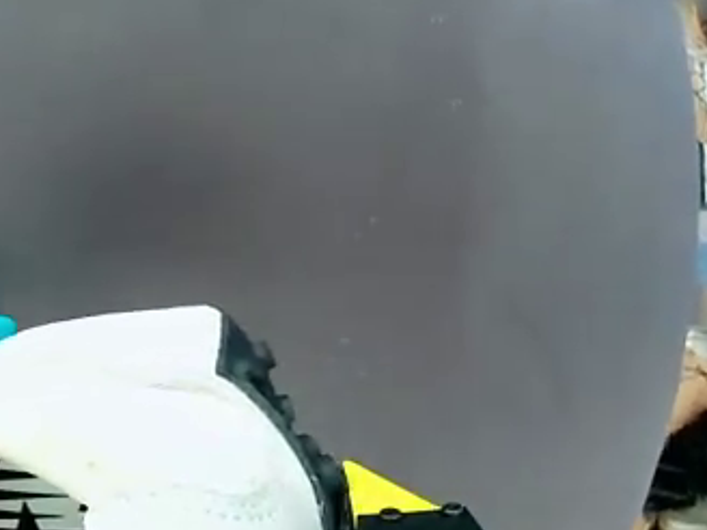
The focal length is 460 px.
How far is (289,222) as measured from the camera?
0.316m

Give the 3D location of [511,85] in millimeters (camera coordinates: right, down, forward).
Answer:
(137, -153, 352)

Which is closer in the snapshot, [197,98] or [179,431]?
[179,431]

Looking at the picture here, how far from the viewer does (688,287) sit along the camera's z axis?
0.404 meters

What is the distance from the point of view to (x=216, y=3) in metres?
0.301

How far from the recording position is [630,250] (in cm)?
38.2

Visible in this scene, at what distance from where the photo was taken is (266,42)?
310mm

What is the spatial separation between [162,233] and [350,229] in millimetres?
133

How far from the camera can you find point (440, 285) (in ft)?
1.116

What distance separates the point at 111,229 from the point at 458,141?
267 millimetres

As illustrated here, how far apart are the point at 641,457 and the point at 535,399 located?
190mm

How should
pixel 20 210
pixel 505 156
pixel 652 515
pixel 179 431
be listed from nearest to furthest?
pixel 179 431
pixel 20 210
pixel 505 156
pixel 652 515

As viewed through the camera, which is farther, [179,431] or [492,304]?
[492,304]

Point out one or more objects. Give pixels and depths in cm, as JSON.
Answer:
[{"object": "white shoe", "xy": [141, 477], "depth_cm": 5.8}]

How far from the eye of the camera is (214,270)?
30.5cm

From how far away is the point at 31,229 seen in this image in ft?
0.901

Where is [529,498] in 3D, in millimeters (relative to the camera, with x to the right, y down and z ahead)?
(171, 215, 366)

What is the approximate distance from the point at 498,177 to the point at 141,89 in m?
0.282
